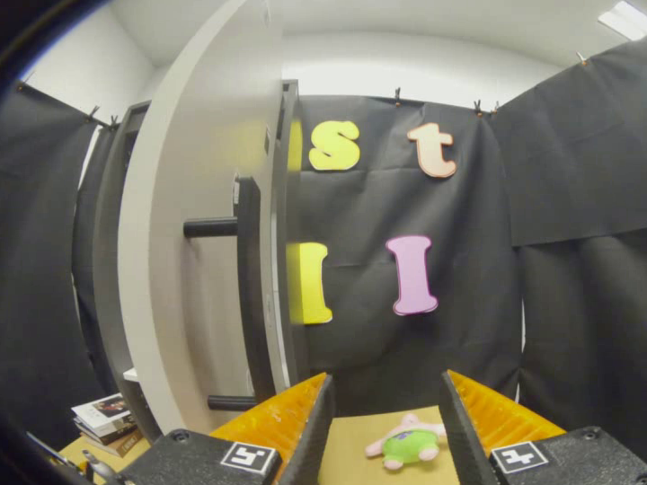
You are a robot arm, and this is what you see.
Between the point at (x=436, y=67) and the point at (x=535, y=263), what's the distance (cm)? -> 121.4 cm
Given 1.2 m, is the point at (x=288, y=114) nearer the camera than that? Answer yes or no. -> yes
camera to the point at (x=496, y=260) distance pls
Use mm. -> 979 mm
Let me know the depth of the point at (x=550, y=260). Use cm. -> 78.6 cm
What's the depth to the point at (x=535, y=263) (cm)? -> 85.9 cm
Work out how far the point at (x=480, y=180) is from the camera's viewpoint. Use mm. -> 1053 mm
